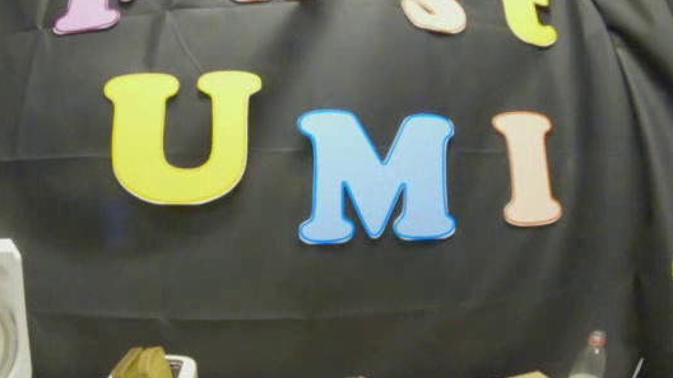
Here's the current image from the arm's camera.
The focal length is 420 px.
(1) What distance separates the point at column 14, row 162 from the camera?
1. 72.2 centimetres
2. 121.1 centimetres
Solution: 1
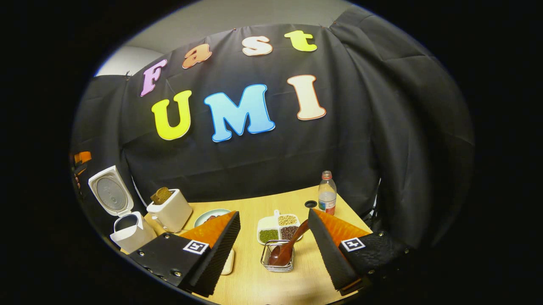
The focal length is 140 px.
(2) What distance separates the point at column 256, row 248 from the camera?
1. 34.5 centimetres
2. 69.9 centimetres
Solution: 1
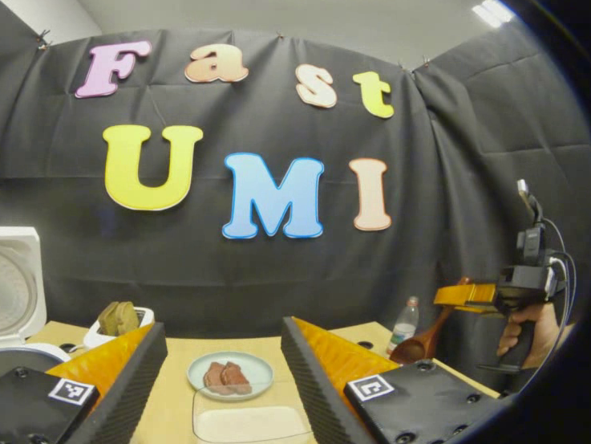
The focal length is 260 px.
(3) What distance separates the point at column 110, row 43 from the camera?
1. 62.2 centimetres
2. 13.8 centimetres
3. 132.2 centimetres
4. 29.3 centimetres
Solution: 1
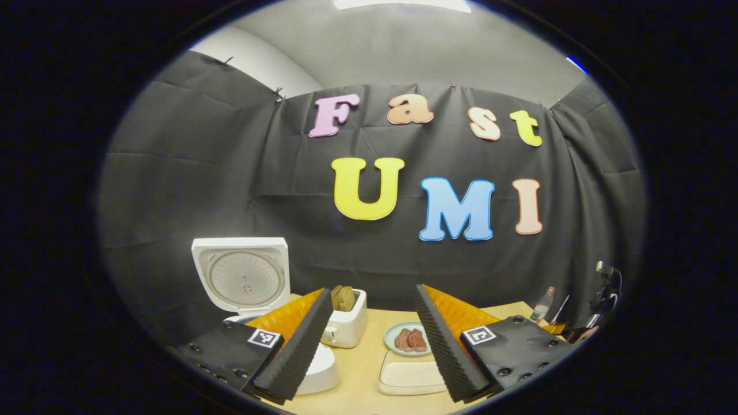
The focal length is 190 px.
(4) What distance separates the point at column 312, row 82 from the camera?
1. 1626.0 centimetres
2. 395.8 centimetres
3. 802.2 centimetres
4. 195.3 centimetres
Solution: 4
